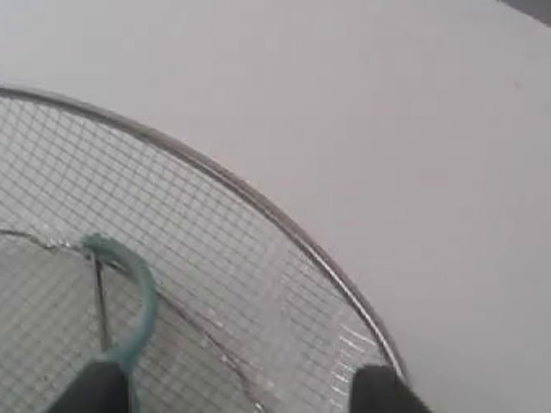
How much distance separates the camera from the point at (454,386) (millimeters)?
Approximately 419 millimeters.
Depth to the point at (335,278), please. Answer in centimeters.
I'd estimate 36.2 centimeters.
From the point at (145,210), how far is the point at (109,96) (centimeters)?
Estimated: 9.9 centimeters.
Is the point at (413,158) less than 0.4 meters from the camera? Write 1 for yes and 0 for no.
0
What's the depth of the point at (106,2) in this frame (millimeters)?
Approximately 514 millimeters.
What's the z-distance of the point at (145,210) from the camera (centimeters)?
That's 40.8 centimeters.
